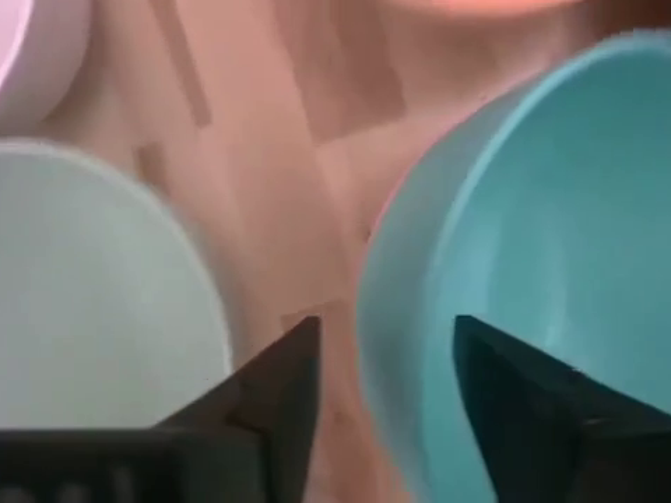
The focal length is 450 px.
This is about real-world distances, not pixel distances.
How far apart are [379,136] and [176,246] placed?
106 mm

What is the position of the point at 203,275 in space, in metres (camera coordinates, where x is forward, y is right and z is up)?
(0.154, -0.044, -0.008)

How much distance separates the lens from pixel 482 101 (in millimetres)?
207

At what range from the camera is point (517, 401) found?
2.89 inches

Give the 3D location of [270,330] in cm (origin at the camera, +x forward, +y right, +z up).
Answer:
(22.6, -3.2, -3.9)

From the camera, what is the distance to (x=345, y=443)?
0.752 feet

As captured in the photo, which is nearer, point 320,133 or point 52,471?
point 52,471

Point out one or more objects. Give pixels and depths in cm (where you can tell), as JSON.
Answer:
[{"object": "mint bowl", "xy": [35, 280], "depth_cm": 20.5}, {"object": "turquoise bowl", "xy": [608, 239]}]

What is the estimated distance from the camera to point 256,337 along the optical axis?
22.7 cm

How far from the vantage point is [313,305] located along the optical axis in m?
0.22

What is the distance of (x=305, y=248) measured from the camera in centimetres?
22.1

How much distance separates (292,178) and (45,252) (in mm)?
114

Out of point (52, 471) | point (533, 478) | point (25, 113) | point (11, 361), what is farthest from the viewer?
point (11, 361)

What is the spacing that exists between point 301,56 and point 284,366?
0.17 meters

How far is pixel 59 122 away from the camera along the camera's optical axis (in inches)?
8.83

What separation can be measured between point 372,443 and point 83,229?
0.17 m

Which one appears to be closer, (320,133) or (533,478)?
(533,478)

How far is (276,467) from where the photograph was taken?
0.204 feet
